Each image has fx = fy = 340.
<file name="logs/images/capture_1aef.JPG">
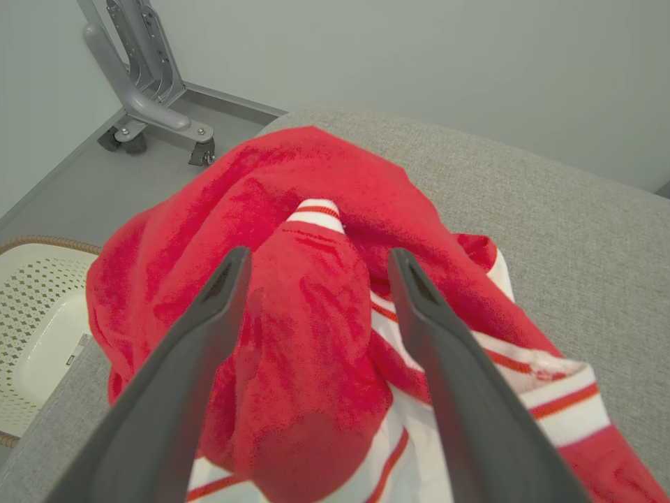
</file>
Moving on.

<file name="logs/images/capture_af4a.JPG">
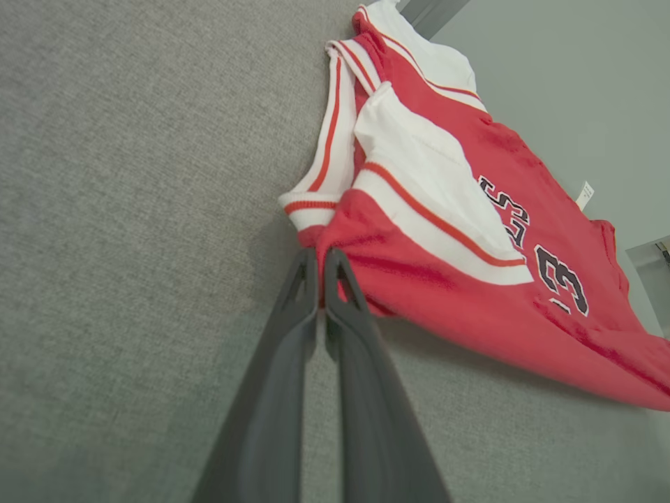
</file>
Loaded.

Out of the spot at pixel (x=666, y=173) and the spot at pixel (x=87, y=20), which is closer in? The spot at pixel (x=87, y=20).
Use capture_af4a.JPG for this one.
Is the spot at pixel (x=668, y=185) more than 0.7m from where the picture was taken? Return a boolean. True
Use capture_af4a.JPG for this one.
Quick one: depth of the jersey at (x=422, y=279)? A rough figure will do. 0.16m.
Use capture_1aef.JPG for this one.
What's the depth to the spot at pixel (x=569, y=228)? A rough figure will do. 0.23m.
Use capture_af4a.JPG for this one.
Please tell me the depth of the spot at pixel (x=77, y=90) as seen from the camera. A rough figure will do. 0.12m.
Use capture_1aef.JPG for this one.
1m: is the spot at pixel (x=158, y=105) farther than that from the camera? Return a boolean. False
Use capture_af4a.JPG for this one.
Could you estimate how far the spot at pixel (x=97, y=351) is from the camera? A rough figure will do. 0.10m.
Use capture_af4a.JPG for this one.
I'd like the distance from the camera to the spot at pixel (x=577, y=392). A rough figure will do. 0.27m.
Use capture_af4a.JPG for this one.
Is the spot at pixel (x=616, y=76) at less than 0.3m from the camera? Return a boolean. False
